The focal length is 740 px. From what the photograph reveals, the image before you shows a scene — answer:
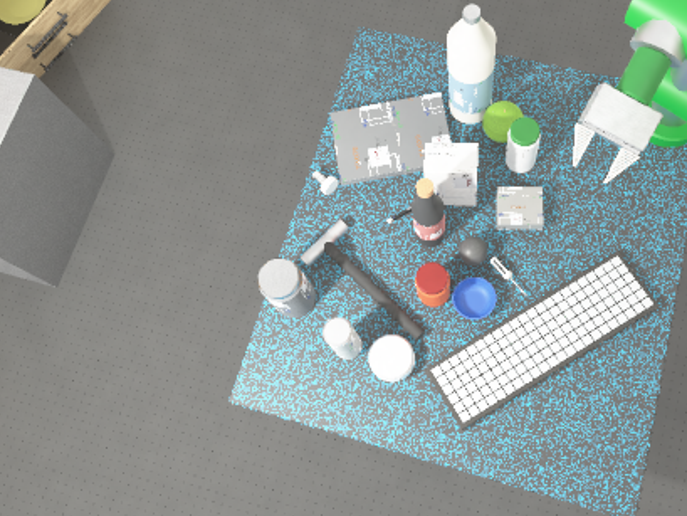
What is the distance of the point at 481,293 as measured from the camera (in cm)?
139.4

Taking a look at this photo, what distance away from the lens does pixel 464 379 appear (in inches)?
52.61

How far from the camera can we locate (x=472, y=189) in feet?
4.520

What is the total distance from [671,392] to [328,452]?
94.0cm

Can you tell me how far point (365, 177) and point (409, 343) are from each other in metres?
0.358

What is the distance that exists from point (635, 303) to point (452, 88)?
1.763 ft

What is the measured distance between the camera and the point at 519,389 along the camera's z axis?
1318 mm

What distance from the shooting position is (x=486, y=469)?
4.256 feet

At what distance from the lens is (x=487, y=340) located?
135.1 cm

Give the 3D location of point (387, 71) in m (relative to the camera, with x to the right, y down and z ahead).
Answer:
(0.095, -0.401, 1.583)

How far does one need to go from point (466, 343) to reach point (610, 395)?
0.276 meters

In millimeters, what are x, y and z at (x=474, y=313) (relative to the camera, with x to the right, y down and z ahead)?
(249, 105, 1383)

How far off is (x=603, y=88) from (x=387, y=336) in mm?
590

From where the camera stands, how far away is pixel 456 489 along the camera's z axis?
6.334ft

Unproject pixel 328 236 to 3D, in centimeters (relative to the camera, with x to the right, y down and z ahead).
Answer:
(-2.8, -4.3, 145.6)

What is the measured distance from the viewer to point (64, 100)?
8.237 feet

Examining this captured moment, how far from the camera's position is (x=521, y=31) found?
7.645 ft
